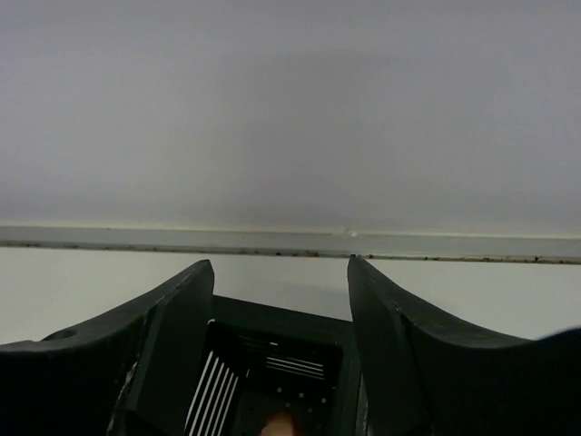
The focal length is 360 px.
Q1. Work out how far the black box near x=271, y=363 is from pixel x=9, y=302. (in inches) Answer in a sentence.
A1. As the crow flies, the black box near x=271, y=363 to pixel x=9, y=302 is 12.4 inches.

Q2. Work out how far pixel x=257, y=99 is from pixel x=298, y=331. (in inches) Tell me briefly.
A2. As the crow flies, pixel x=257, y=99 to pixel x=298, y=331 is 7.3 inches.

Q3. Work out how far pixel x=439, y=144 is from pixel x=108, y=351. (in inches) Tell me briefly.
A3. As the crow flies, pixel x=439, y=144 to pixel x=108, y=351 is 11.7 inches.

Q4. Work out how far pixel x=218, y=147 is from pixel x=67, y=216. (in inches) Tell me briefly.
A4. As the crow flies, pixel x=218, y=147 to pixel x=67, y=216 is 9.7 inches.

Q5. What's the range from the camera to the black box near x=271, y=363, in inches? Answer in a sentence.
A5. In camera coordinates, the black box near x=271, y=363 has a depth of 9.4 inches.

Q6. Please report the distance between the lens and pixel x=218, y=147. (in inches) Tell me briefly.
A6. The image puts pixel x=218, y=147 at a depth of 12.9 inches.

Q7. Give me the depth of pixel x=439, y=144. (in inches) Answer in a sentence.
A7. From the viewpoint of this photo, pixel x=439, y=144 is 11.8 inches away.

